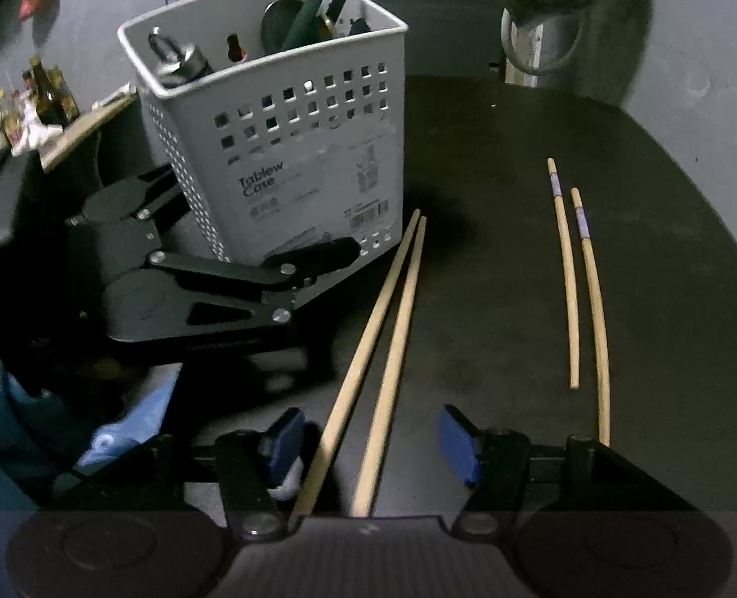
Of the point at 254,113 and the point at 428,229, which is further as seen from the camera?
the point at 428,229

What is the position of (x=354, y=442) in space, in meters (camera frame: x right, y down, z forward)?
(-0.007, 0.071, 0.174)

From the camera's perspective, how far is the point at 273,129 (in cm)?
14.7

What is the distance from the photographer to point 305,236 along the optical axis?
19.9 centimetres

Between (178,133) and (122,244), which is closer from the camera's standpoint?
(178,133)

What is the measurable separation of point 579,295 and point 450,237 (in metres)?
0.101

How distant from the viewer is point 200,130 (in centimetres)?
12.8

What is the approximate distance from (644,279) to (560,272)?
0.260 ft

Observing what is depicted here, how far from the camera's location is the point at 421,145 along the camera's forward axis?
35.5 centimetres

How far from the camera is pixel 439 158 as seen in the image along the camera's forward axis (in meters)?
0.337

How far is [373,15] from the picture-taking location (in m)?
0.162

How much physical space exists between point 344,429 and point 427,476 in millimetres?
48

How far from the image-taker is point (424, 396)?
18.8 cm

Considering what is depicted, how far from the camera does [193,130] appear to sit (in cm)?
12.5

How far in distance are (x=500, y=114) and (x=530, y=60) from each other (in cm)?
42.6

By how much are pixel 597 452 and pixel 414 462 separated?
10.4 cm

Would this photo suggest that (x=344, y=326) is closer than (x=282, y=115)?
No

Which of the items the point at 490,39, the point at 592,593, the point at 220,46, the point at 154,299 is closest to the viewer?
the point at 592,593

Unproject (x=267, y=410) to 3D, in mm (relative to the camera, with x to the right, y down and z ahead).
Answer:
(-54, 59, 186)

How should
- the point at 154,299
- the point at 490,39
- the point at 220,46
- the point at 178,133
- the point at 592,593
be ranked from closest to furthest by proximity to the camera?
1. the point at 592,593
2. the point at 178,133
3. the point at 154,299
4. the point at 220,46
5. the point at 490,39

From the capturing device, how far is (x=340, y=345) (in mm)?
211

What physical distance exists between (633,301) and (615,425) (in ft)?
0.339

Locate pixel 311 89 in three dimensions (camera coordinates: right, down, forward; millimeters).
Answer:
(-25, -94, 147)
